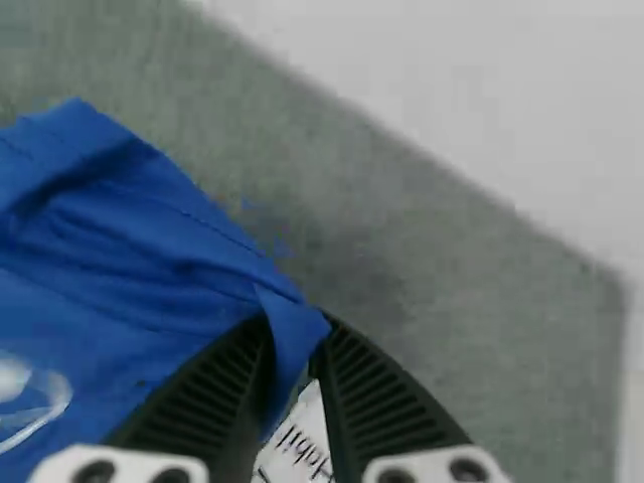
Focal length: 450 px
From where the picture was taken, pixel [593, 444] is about 0.476 m away.
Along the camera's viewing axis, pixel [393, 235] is 0.433 m out.
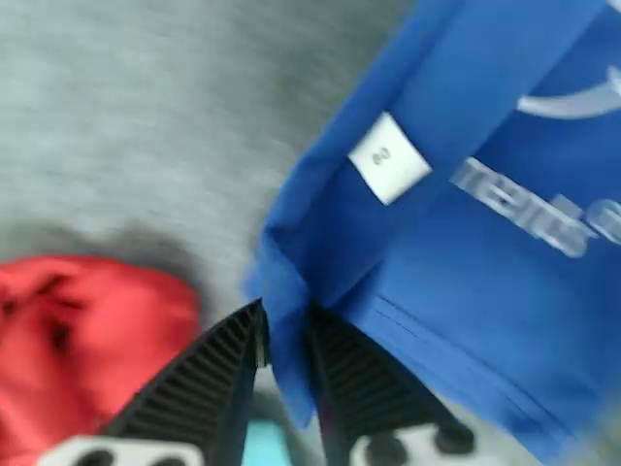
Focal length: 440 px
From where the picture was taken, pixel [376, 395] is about 0.090 m away.
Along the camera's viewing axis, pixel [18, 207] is 0.229 m out.
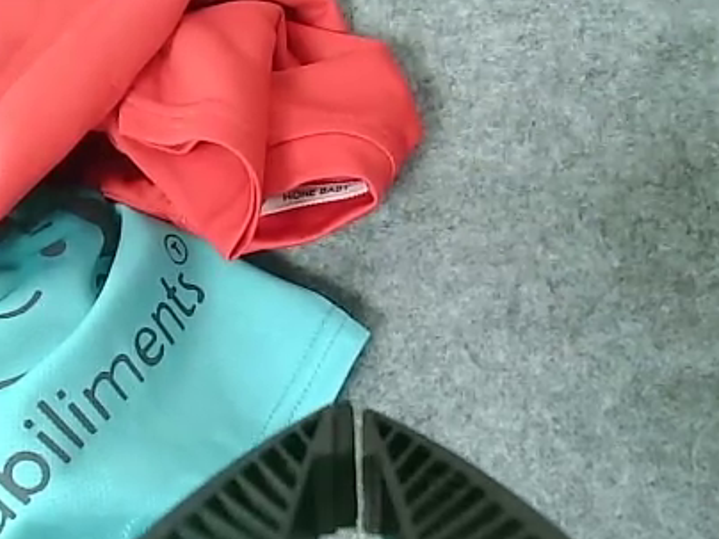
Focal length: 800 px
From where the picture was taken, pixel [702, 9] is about 0.308 m away.
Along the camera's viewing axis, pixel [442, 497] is 0.107 m out.
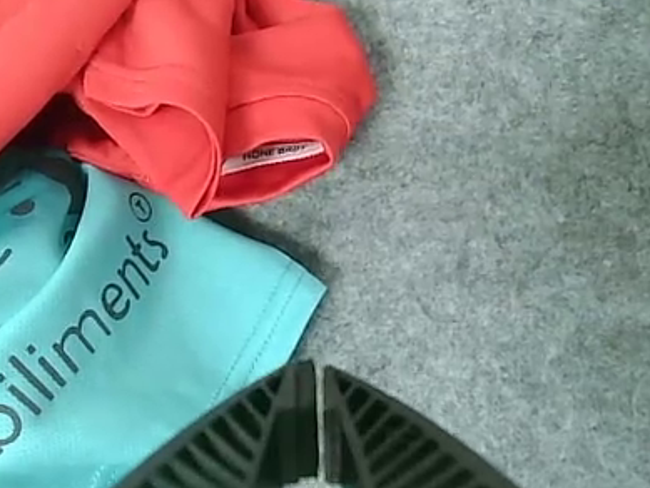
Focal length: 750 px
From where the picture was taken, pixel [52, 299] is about 0.244 m away.
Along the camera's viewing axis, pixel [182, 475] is 0.100 m out.
